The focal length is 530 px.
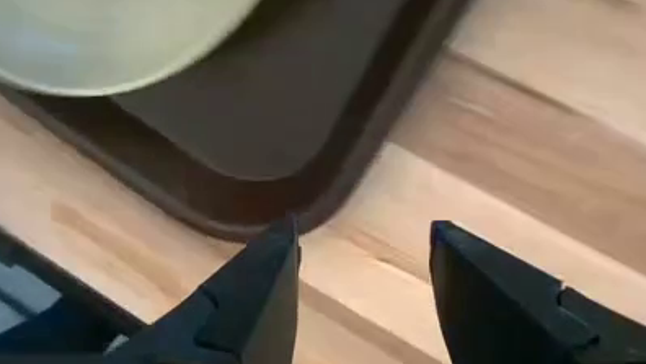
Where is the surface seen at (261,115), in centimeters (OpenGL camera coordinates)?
(-2.7, 3.0, -23.3)

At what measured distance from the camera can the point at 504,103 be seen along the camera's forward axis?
0.635 ft

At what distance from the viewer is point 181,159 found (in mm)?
258

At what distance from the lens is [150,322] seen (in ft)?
1.070

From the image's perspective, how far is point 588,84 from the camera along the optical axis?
0.596 ft

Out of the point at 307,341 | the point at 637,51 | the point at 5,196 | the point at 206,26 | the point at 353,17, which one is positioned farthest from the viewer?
the point at 5,196

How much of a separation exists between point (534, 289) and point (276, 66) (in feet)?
0.542

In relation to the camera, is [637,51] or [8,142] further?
[8,142]

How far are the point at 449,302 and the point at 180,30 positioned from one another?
7.09 inches

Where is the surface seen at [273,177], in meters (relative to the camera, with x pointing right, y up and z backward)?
(-0.023, 0.003, -0.244)

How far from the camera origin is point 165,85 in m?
0.244

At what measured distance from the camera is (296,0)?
204 millimetres

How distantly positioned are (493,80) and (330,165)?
76 millimetres

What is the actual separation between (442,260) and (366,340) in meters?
0.182

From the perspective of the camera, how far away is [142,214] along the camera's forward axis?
0.935 ft

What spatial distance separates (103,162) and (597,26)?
0.236m

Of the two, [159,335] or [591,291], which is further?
[591,291]

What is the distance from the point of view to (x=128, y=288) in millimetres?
318

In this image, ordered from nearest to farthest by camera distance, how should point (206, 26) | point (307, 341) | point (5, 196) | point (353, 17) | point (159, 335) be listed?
point (159, 335) → point (353, 17) → point (206, 26) → point (307, 341) → point (5, 196)

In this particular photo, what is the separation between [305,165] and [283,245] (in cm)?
14.3

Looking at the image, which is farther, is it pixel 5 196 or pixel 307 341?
pixel 5 196

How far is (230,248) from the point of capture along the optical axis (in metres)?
0.272

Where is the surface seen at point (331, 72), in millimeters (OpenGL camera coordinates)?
(4, 44, -212)
